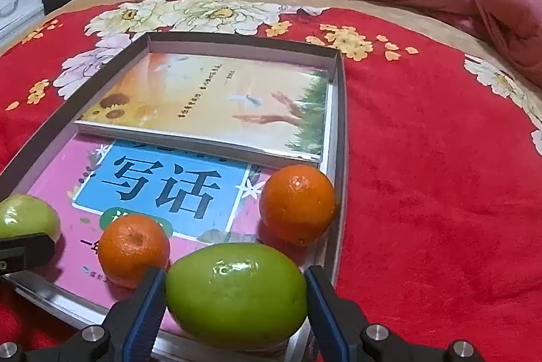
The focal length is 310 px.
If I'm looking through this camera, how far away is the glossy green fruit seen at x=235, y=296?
It's roughly 9.7 cm from the lens.
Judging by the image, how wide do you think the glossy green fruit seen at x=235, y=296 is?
5.1 cm
